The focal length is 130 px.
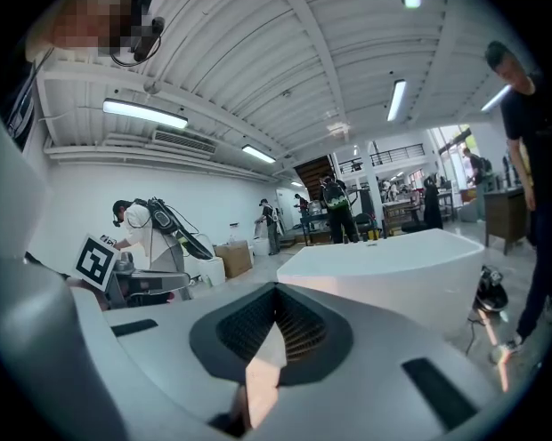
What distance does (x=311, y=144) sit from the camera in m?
3.521

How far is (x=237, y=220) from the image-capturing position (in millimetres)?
3735

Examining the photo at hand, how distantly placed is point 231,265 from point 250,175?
283.2cm

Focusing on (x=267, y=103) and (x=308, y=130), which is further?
(x=308, y=130)

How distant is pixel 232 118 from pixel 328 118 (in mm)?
1992

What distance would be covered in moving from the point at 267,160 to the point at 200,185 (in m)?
1.768

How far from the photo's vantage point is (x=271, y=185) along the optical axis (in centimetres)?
556.8

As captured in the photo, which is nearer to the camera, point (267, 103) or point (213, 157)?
point (267, 103)

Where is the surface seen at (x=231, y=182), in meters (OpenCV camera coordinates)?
(-1.316, -1.108, 3.740)

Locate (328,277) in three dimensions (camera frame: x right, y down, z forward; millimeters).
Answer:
(320, 348, 750)

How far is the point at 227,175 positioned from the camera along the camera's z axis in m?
3.578

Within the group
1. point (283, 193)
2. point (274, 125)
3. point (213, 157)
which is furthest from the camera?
point (283, 193)

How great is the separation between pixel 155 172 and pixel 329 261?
333.1cm

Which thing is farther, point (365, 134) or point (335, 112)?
point (365, 134)

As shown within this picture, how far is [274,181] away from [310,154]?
1941 millimetres

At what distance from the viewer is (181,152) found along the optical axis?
6.832 feet

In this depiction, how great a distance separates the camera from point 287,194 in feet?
21.541

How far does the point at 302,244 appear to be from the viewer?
4.194 meters

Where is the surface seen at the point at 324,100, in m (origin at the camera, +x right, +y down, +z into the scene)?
(0.880, -2.160, 1.860)

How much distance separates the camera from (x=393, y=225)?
2.622 metres

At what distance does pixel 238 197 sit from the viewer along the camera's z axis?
3908 millimetres

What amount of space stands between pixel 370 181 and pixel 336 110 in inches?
81.29

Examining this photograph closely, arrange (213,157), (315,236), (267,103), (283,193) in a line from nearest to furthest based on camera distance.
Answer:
(267,103)
(213,157)
(315,236)
(283,193)
